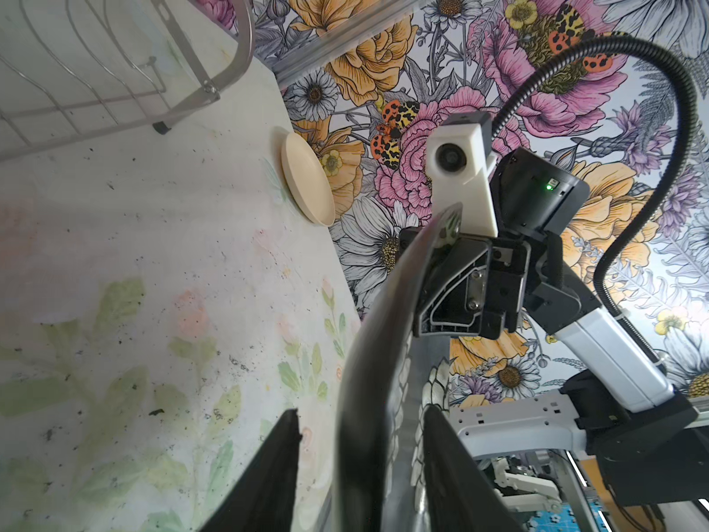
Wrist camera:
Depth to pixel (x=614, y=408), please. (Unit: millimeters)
377 mm, roughly.
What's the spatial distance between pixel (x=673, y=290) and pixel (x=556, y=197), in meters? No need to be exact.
Approximately 0.66 m.
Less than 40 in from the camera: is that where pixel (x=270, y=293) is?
yes
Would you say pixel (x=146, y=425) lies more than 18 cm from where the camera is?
yes
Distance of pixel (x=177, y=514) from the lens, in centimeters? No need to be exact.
Roughly 24 cm.
